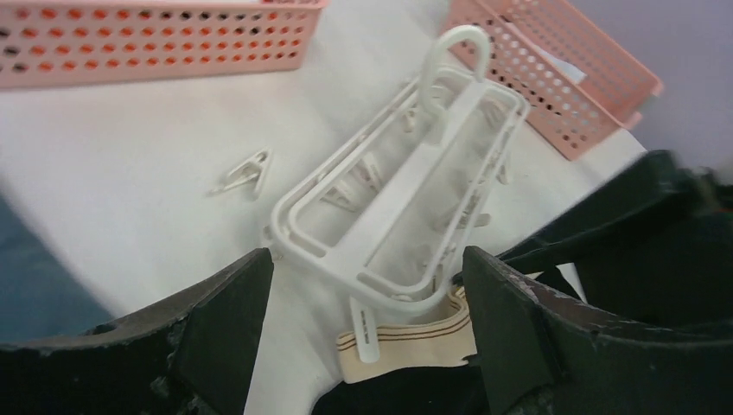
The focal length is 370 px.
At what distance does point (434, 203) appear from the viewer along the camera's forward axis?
15.29 inches

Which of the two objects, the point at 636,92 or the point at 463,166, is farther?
the point at 636,92

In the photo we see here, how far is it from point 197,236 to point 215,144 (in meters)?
0.092

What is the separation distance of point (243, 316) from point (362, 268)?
0.464 ft

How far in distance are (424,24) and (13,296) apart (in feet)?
1.855

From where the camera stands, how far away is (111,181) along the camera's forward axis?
0.935ft

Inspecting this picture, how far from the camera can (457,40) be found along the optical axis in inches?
11.11

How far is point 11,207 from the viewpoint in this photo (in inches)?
9.21

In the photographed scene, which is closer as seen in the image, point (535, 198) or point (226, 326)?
point (226, 326)

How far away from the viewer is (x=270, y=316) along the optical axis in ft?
0.904

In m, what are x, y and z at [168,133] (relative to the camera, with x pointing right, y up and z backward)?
(-0.177, 0.065, -0.323)

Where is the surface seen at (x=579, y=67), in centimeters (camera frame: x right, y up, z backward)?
(34.7, 23.7, -62.0)

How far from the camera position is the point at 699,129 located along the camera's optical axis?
0.591 metres

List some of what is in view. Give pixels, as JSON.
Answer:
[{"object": "hanger", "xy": [428, 173]}]

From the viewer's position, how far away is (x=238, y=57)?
14.47 inches

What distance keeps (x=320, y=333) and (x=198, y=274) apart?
100mm

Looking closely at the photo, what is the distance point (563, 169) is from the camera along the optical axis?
0.500 meters

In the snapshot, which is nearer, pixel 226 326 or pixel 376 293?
pixel 226 326
